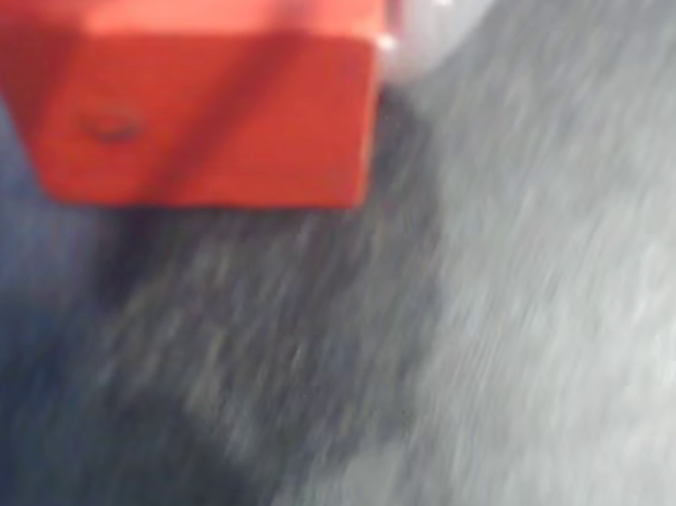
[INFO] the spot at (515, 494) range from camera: 8.3 cm
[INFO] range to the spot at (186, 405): 8.6 cm
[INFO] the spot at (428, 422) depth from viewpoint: 8.6 cm
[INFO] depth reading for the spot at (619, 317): 9.0 cm
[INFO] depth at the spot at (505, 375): 8.8 cm
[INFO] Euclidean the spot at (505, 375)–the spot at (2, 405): 4.2 cm
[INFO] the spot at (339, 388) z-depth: 8.7 cm
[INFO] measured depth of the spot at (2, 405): 8.6 cm
